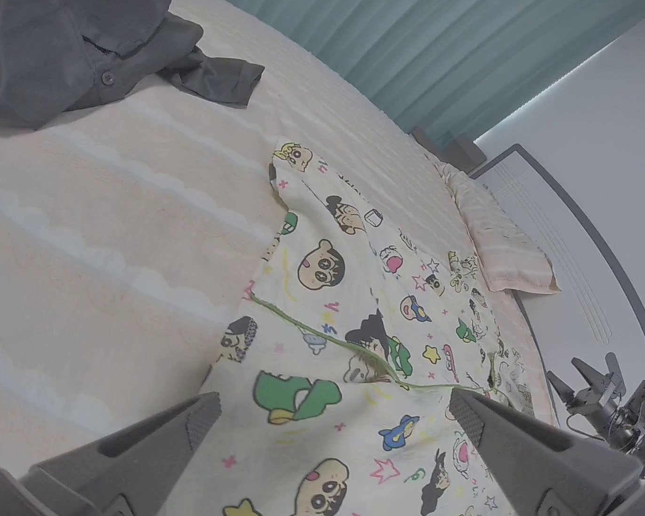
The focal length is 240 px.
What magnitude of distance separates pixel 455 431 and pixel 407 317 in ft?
0.46

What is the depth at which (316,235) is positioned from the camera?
0.730ft

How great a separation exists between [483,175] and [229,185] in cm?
149.5

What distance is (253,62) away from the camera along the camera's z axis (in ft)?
1.35

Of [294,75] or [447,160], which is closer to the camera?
[294,75]

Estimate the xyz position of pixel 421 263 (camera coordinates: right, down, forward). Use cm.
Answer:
(14.2, 0.6, 33.6)

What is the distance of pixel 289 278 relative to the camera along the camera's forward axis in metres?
0.18

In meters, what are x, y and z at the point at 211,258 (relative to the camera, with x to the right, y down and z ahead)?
(-0.076, 0.000, 0.160)

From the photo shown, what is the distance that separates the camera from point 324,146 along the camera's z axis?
1.222ft

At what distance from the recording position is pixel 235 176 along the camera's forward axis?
0.21 meters

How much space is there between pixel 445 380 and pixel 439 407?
32 millimetres

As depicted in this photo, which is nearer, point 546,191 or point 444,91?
point 546,191

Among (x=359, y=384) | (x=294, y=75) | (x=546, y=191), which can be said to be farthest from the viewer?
(x=546, y=191)

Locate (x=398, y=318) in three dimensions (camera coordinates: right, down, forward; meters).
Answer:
(0.083, 0.065, 0.253)

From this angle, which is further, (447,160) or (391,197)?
(447,160)

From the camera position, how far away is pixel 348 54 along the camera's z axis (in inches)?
43.66

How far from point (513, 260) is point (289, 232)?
785mm

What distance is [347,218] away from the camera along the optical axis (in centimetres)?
27.1

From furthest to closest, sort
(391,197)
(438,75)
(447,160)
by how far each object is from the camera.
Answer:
(447,160) > (438,75) > (391,197)

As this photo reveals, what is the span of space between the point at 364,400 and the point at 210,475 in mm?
118

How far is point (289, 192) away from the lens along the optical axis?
0.716ft

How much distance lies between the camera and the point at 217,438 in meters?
0.10

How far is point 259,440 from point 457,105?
1.84m
